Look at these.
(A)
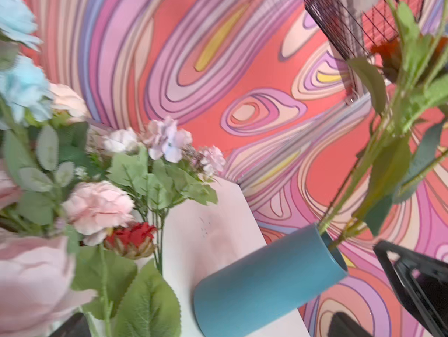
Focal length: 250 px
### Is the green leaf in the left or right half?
Left.

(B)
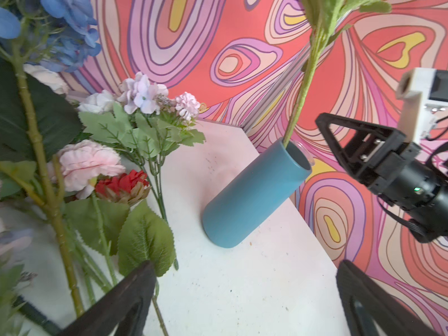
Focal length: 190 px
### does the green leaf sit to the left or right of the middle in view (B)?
Left.

